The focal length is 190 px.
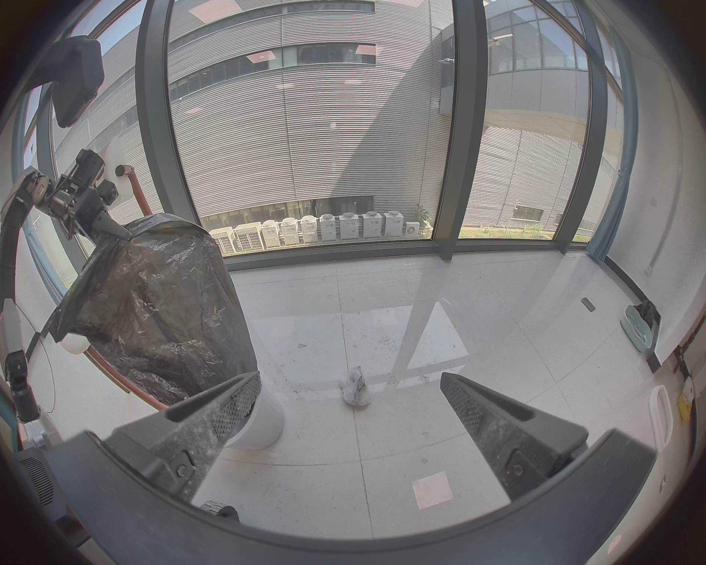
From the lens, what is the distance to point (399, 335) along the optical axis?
2.268ft

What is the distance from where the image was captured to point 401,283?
899 millimetres

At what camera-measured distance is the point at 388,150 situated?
2.608 ft

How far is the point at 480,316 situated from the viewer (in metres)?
0.72

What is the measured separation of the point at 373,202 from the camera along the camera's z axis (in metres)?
0.95

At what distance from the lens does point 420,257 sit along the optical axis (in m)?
1.05

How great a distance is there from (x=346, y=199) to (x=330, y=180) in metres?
0.13

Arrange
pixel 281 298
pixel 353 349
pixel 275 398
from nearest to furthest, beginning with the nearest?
pixel 275 398 < pixel 353 349 < pixel 281 298

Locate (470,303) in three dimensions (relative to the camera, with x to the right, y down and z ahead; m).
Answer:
(0.540, 0.090, 0.778)

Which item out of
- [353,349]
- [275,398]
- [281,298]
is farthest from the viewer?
[281,298]

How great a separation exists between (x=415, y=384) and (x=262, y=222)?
1030 mm

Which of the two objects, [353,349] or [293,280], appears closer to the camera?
[353,349]

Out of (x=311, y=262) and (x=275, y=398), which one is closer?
(x=275, y=398)

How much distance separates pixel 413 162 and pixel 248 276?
1053mm

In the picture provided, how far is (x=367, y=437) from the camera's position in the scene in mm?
437

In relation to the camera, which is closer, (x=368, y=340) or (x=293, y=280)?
(x=368, y=340)

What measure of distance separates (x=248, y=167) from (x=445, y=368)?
3.913 feet

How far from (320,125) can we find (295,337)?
35.85 inches

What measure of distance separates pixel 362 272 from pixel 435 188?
0.62 m

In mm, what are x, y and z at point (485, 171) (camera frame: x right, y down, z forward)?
(762, -637, 844)

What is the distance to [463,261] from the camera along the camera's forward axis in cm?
101.1

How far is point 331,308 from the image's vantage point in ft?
2.61

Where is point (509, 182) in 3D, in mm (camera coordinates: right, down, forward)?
(976, -627, 881)
